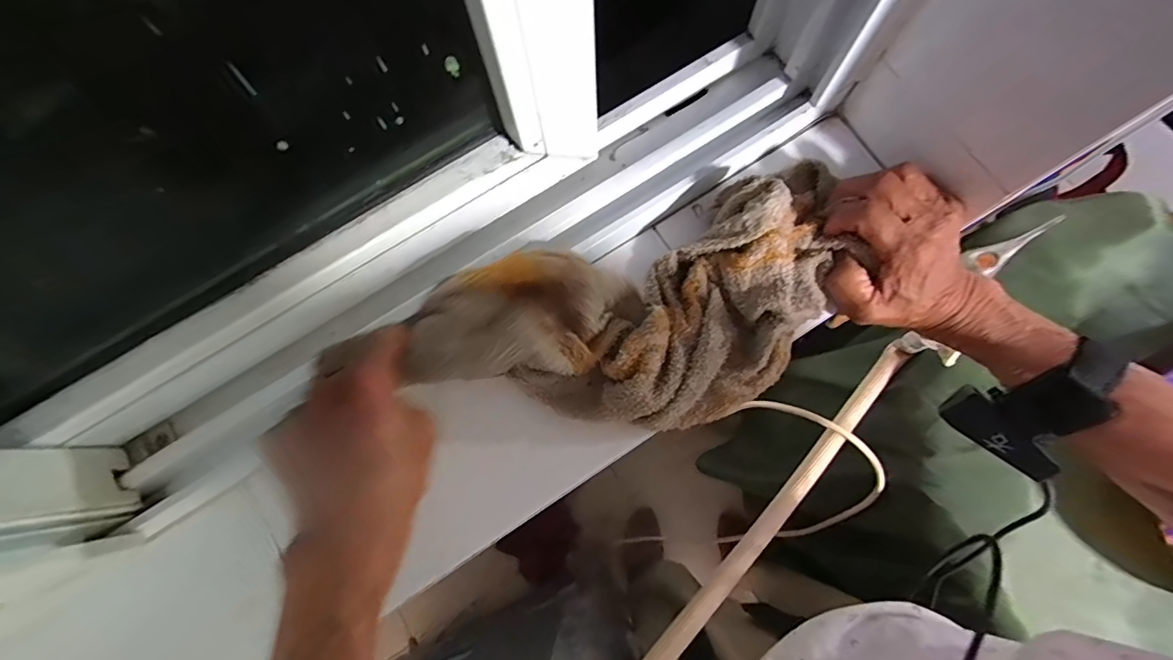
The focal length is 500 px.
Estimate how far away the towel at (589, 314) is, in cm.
31.8
